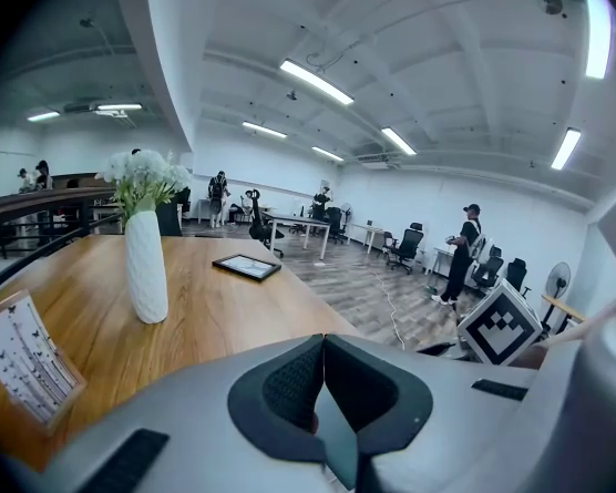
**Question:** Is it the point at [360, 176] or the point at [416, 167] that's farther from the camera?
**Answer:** point at [360, 176]

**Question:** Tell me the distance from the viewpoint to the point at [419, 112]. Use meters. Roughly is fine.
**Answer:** 2.7

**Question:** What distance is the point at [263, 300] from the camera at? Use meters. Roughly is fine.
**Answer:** 0.4

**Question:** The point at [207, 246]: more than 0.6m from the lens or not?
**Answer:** Yep.

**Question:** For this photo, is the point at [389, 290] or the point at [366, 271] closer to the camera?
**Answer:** point at [389, 290]

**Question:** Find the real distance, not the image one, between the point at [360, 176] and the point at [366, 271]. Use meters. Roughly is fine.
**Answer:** 4.3

